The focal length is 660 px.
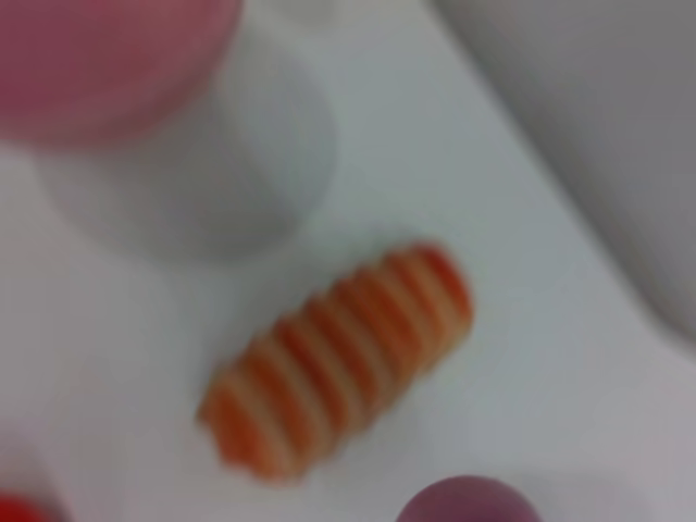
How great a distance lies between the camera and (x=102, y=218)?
1.056 feet

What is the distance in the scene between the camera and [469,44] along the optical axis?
364 mm

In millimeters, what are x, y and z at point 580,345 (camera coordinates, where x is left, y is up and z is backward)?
(-111, -41, -328)

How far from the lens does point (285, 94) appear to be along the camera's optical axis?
0.35 metres

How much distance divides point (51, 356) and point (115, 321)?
30 millimetres

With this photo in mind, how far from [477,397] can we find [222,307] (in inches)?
5.12

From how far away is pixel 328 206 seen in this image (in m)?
0.34

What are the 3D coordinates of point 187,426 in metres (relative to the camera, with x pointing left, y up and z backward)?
(0.076, -0.074, -0.299)

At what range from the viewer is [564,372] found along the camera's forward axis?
323 mm

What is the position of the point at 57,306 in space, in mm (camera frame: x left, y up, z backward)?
(137, -20, -304)

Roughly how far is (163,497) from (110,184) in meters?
0.15

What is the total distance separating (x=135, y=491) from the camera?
0.950 feet

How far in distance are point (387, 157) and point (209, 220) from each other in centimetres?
9.9

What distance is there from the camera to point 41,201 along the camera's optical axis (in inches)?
12.57

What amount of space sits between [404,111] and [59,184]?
0.590 feet

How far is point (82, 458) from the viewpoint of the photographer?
0.946ft

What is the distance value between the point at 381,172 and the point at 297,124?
0.167ft

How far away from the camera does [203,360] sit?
30.7 centimetres
